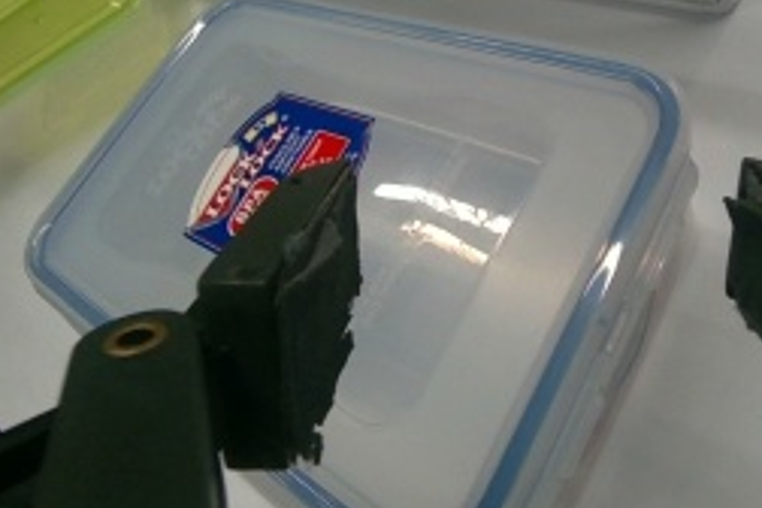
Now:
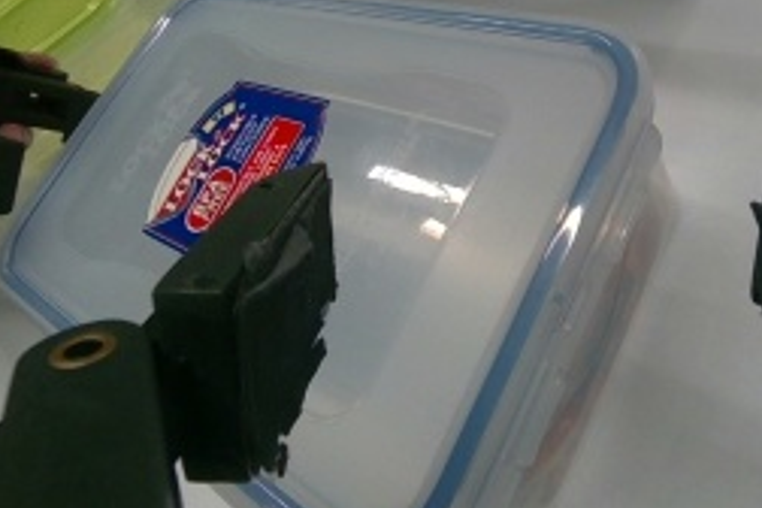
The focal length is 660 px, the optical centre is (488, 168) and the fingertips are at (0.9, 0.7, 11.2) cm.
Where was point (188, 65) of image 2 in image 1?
[227, 72]
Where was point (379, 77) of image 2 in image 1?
[424, 98]
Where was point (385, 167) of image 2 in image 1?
[432, 187]
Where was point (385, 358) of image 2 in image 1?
[432, 371]
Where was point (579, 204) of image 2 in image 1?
[622, 233]
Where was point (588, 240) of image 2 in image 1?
[631, 268]
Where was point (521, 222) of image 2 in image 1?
[566, 247]
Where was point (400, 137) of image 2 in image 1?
[447, 159]
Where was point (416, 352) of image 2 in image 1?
[463, 367]
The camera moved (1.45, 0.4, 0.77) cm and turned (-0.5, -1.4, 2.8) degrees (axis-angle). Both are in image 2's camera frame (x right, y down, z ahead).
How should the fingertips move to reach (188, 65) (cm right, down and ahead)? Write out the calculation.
Same point in image 1: (227, 72)
Lens distortion: small
Without the rotation = (227, 72) rotated by (0.5, 1.4, -2.8) degrees = (241, 79)
Shift in x = 241 - 188 = 53 px
Pixels from centre = 241 - 488 = -247 px
Depth = (focal length * move right - pixels from centre * move ahead) / shift = (660 * 1.45 - (-247) * 0.77) / 53 = (957 - (-190.19)) / 53 = 1147.19 / 53 = 21.6 cm
Right of the camera = (x - centre x) * depth / focal length = (188 - 488) * 21.6 / 660 = -9.8 cm
Down from the camera = (y - centre y) * depth / focal length = (65 - 168) * 21.6 / 660 = -3.4 cm
From the fingertips = (right, down, depth) - fingertips = (-9.8, -3.4, 21.6) - (0.9, 0.7, 11.2) = (-10.7, -4.1, 10.4) cm
Is that point where the fingertips would close? no
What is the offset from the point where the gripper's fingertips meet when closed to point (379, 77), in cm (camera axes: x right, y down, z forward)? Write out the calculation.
Same point in image 1: (424, 98)
Lens distortion: small
Without the rotation = (424, 98) rotated by (0.5, 1.4, -2.8) degrees = (437, 95)
Shift in x = 437 - 379 = 58 px
Pixels from centre = 437 - 488 = -51 px
Depth = (focal length * move right - pixels from centre * move ahead) / shift = (660 * 1.45 - (-51) * 0.77) / 58 = (957 - (-39.27)) / 58 = 996.27 / 58 = 17.2 cm
Right of the camera = (x - centre x) * depth / focal length = (379 - 488) * 17.2 / 660 = -2.8 cm
Down from the camera = (y - centre y) * depth / focal length = (77 - 168) * 17.2 / 660 = -2.4 cm
From the fingertips = (right, down, depth) - fingertips = (-2.8, -2.4, 17.2) - (0.9, 0.7, 11.2) = (-3.7, -3.1, 6.0) cm
Is that point where the fingertips would close? no
